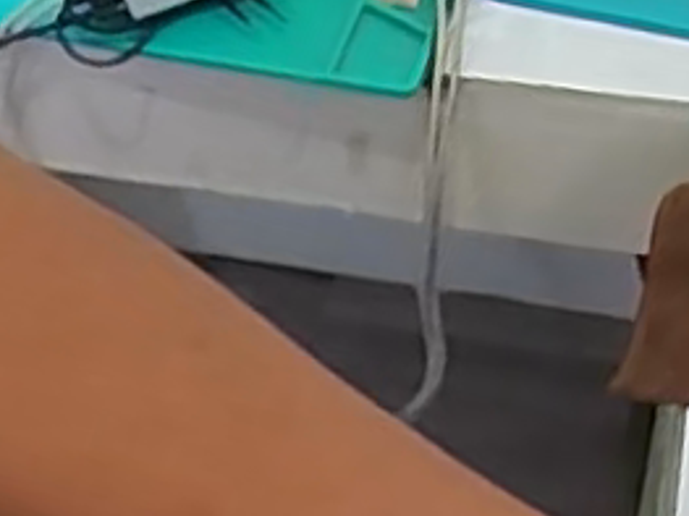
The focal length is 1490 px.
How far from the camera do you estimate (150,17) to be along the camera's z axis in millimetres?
751

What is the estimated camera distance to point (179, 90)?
78.6cm

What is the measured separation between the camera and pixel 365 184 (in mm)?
808

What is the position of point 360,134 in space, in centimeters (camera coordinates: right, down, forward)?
(0.8, -6.5, 78.1)

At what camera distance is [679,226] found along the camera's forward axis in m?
0.62

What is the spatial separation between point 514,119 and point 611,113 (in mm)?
50

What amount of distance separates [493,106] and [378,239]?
4.73 inches

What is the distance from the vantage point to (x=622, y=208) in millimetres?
777

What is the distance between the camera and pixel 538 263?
2.667ft

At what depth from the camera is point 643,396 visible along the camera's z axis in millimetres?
612

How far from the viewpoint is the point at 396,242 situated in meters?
0.82

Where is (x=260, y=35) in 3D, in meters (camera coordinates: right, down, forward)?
(-0.042, -0.112, 0.750)

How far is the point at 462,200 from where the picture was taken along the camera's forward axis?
2.623ft

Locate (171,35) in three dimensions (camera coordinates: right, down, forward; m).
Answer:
(-0.087, -0.112, 0.749)
